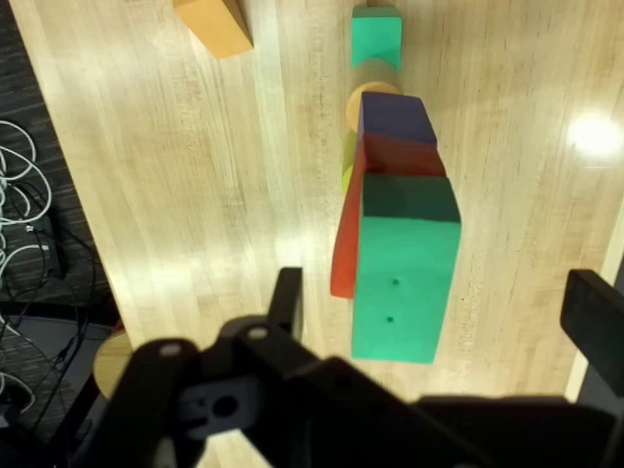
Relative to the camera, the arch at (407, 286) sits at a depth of 188 millimetres.
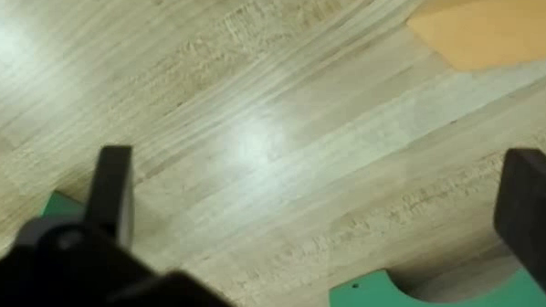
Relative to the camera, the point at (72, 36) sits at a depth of 299 millimetres.
